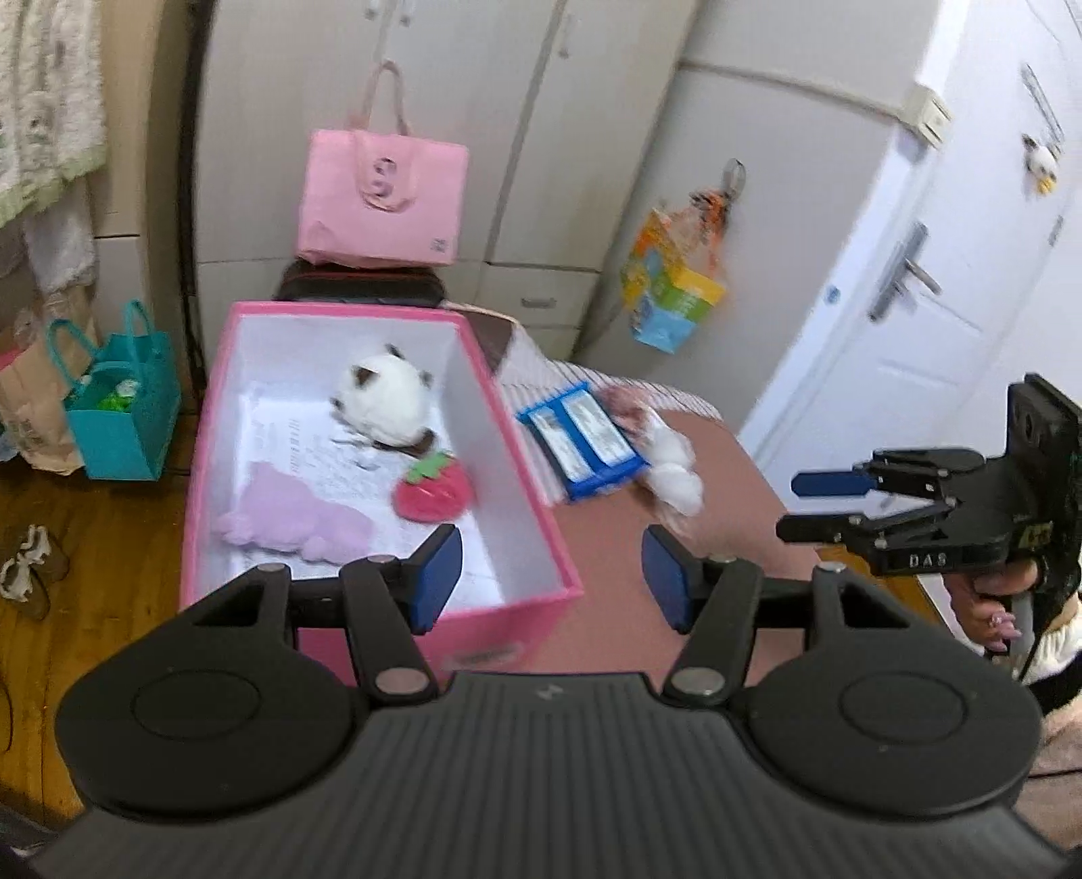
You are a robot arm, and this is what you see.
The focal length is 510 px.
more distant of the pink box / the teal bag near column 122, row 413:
The teal bag.
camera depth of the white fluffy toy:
18.5 inches.
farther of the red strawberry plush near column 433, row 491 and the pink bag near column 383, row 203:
The pink bag.
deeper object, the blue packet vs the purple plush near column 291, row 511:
The blue packet.
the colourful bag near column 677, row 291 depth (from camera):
37.1 inches.
